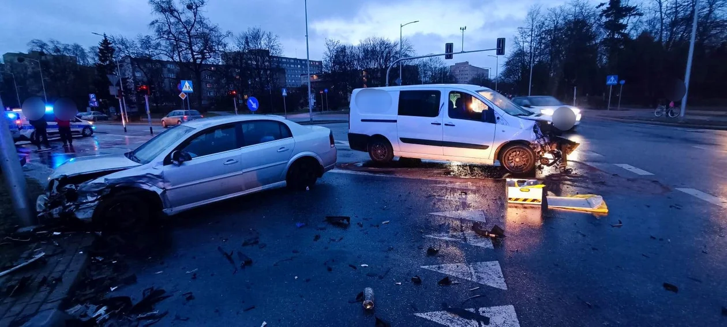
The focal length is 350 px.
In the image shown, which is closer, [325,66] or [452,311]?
[452,311]

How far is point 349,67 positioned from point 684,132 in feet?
164

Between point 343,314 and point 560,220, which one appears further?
point 560,220

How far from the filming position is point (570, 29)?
47438 mm

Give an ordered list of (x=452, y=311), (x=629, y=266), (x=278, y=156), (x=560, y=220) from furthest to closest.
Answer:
(x=278, y=156) > (x=560, y=220) > (x=629, y=266) > (x=452, y=311)

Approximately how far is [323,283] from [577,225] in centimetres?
357

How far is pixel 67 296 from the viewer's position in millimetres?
3291

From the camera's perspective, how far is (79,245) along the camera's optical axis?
4.40 meters

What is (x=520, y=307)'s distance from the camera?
2.97 meters

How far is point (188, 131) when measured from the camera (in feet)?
18.0

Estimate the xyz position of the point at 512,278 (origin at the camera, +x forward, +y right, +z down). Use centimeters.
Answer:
(344, 145, 112)

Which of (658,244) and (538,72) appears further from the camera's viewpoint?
(538,72)

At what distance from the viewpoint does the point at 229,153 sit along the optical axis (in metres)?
5.63

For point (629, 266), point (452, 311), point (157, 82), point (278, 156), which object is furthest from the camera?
point (157, 82)

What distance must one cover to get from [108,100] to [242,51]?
88.3ft

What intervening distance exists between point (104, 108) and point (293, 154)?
73.2 meters

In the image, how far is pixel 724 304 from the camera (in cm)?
296

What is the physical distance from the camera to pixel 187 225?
517 cm

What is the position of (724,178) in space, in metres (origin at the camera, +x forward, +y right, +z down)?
(7.16, 7.33, 0.30)

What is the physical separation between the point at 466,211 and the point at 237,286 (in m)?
3.49

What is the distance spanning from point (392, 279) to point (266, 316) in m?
1.22

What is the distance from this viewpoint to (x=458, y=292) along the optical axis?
3229mm

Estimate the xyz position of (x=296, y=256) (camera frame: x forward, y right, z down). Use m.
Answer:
(4.04, -0.76, 1.06)
